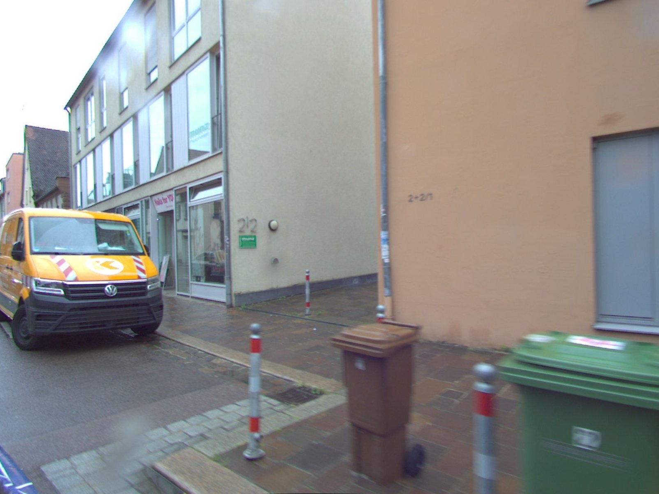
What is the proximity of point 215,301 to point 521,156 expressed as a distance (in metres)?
7.71

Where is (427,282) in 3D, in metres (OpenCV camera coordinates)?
(1.47, 0.52, 6.27)

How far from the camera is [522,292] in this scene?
5.48 m

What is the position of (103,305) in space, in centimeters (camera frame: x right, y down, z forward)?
(-336, 85, 602)

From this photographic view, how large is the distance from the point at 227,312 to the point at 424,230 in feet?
17.5

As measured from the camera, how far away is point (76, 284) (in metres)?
5.93

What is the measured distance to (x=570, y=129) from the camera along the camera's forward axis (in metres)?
5.12

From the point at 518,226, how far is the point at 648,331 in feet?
5.84

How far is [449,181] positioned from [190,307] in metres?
8.10

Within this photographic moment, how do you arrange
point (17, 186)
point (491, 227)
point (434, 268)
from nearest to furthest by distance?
1. point (491, 227)
2. point (434, 268)
3. point (17, 186)

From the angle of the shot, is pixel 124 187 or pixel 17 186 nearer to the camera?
pixel 124 187

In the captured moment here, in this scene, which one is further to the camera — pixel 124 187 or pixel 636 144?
pixel 124 187

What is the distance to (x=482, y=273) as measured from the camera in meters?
5.79

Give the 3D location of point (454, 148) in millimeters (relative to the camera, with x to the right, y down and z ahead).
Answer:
(1793, -1372, 5975)

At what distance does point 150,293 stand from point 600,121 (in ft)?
22.2

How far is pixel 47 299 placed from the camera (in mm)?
5853

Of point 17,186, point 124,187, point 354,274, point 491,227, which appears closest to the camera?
point 491,227

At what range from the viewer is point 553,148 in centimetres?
525

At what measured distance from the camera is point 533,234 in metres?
5.38

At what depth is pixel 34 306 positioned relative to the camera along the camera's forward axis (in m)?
5.74

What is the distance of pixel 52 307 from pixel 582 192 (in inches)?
285

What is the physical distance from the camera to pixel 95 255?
6.63 m

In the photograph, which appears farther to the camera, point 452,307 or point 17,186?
point 17,186
